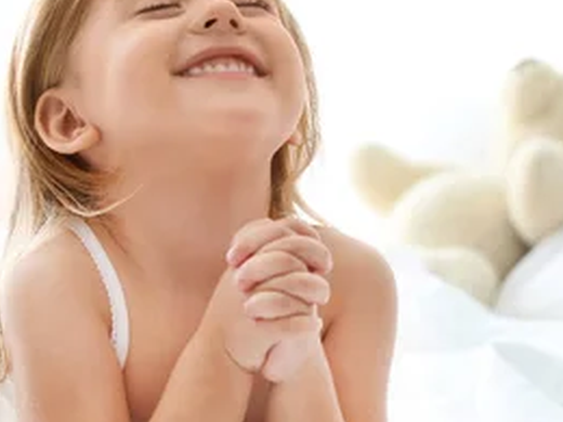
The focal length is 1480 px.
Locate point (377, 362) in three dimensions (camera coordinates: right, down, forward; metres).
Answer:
(0.07, 0.11, 1.06)

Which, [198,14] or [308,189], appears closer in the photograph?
[198,14]

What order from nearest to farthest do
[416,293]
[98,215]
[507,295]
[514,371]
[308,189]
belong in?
1. [98,215]
2. [514,371]
3. [416,293]
4. [507,295]
5. [308,189]

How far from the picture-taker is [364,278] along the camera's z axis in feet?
3.54

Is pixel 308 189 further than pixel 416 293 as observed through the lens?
Yes

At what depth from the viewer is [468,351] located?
145cm

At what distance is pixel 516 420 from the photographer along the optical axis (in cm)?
122

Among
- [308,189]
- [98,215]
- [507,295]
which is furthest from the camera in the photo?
[308,189]

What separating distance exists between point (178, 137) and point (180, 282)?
0.12m

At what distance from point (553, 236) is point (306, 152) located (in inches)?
30.3

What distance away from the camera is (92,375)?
96cm

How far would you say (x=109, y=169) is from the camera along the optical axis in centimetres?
109

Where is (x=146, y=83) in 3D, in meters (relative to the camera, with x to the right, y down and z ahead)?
(-0.09, -0.09, 1.01)

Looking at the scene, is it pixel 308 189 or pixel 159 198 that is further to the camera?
pixel 308 189

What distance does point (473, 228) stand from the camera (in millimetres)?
1945

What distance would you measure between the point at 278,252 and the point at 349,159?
4.08 ft

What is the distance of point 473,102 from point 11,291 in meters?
1.37

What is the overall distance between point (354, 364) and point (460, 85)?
5.32 feet

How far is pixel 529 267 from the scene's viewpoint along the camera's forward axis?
1.92 meters

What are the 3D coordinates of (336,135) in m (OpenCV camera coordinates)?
(0.11, -0.14, 2.84)

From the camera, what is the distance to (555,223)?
1.93 meters

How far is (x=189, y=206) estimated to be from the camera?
1056 millimetres

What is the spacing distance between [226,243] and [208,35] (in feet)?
0.51
